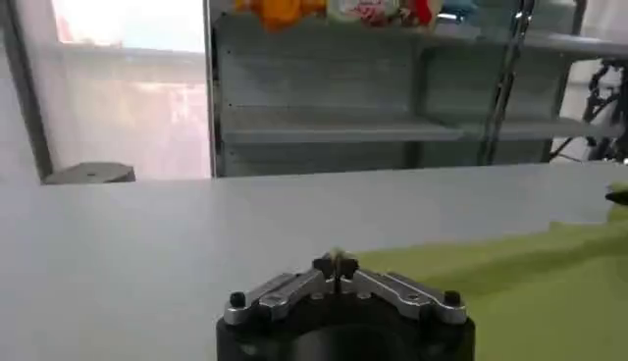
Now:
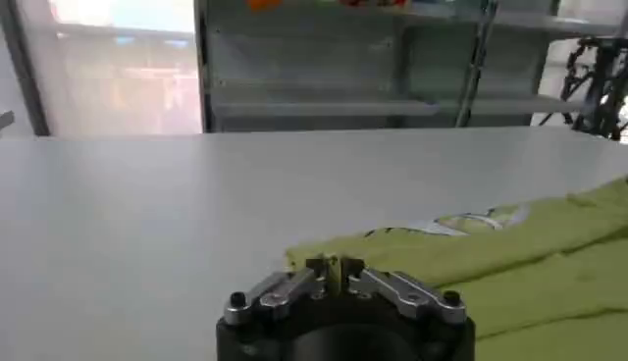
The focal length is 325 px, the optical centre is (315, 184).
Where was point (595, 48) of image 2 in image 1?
[620, 69]
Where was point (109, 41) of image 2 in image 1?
[117, 63]
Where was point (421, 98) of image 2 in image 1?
[442, 122]
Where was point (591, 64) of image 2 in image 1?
[616, 85]
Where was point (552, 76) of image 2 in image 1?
[574, 96]
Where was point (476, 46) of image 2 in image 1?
[504, 68]
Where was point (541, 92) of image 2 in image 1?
[563, 114]
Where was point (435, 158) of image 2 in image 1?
[497, 211]
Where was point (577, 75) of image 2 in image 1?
[601, 96]
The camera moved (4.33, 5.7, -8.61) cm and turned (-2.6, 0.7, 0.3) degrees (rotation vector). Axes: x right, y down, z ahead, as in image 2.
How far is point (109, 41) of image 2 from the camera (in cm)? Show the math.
In image 1: (117, 63)
Lens distortion: small
Corrected for the turn = (117, 63) rotated by (2.6, -0.7, -0.3) degrees = (107, 46)
Shift in y = 46 - 41 = 5 px, too small to triangulate
Estimated depth ≈ 135.7 cm
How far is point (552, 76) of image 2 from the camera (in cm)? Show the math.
In image 1: (574, 96)
Lens distortion: small
Corrected for the turn = (574, 96) rotated by (2.6, -0.7, -0.3) degrees = (570, 80)
Shift in x = 570 - 552 = 18 px
Pixels from centre = 570 - 315 = 255 px
Depth = (focal length · move right - pixels from centre · move ahead) / shift = (325 · 4.33 - 255 · (-8.61)) / 18 = (1407.25 - (-2195.55)) / 18 = 3602.8 / 18 = 200.2 cm
